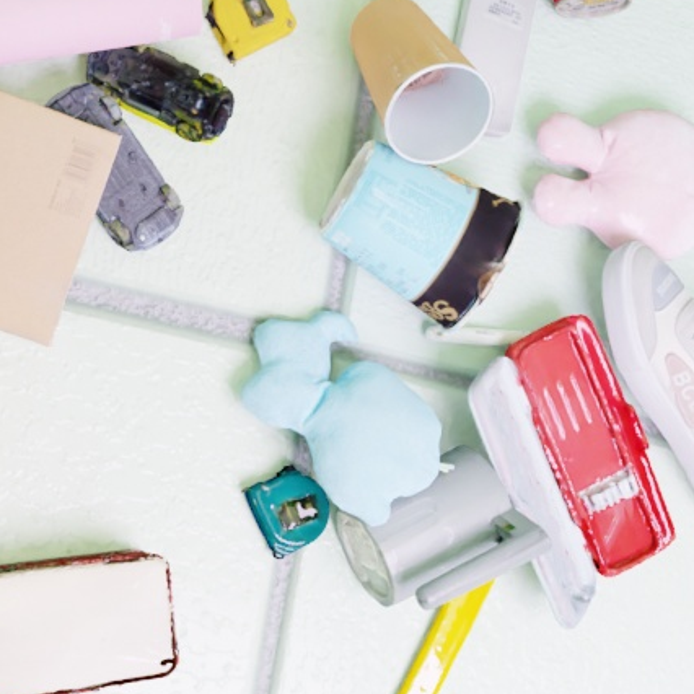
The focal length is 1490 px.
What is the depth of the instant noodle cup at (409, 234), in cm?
106.7
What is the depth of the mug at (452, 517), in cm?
104.6
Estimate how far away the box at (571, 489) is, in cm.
111.2
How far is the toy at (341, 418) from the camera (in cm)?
104.1
